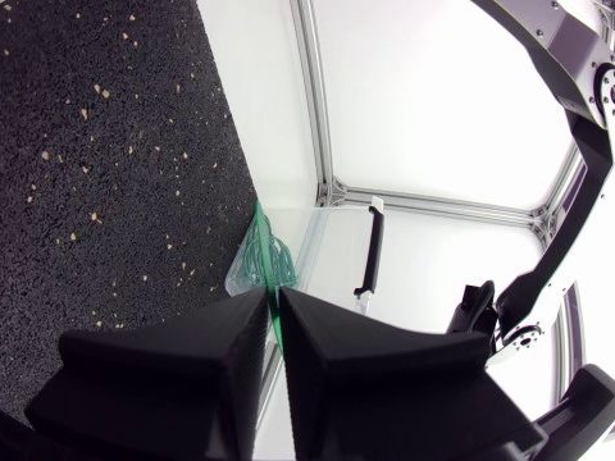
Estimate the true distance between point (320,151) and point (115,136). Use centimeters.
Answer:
The distance is about 64.1cm.
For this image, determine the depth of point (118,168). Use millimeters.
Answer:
173mm, roughly.
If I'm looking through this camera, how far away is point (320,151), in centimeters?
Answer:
76.4cm, roughly.
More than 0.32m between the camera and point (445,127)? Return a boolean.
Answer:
True
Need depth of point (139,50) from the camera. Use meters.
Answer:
I'd say 0.161m.
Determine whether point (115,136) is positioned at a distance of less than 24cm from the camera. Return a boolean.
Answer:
True
